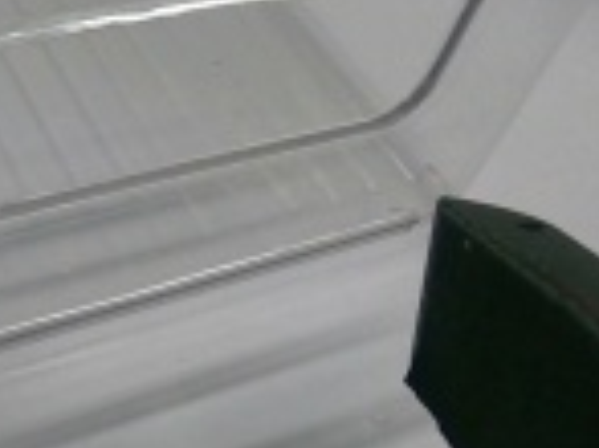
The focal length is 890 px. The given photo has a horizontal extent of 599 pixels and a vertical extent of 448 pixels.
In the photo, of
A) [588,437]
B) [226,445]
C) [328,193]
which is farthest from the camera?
[328,193]

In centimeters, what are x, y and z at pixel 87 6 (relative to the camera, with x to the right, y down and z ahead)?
(-2.6, -2.7, 10.9)

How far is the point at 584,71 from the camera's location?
263 mm

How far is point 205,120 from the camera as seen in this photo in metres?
0.21

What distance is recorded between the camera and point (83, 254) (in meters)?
0.17

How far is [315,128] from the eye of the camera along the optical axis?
0.705ft

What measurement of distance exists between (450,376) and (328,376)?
2.60 inches

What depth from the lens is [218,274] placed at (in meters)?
0.18

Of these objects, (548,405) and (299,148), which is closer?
(548,405)

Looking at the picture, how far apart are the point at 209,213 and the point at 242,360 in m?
0.04

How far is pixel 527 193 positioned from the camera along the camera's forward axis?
223 millimetres

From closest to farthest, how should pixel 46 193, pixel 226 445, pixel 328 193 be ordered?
pixel 226 445 < pixel 46 193 < pixel 328 193

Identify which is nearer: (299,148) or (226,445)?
(226,445)

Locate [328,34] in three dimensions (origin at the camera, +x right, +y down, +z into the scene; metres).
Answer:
(0.006, -0.049, 0.242)

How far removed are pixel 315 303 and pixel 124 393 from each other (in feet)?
0.15

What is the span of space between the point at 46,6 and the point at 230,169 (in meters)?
0.09

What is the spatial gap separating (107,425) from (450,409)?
68 mm

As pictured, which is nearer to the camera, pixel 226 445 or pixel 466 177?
pixel 226 445

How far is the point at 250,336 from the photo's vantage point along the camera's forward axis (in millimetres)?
173

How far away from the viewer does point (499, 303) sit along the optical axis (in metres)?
0.10

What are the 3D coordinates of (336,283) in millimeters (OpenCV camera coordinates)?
(7, 12, 188)

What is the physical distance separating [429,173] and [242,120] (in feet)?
0.14

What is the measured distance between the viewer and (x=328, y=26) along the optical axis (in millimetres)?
244
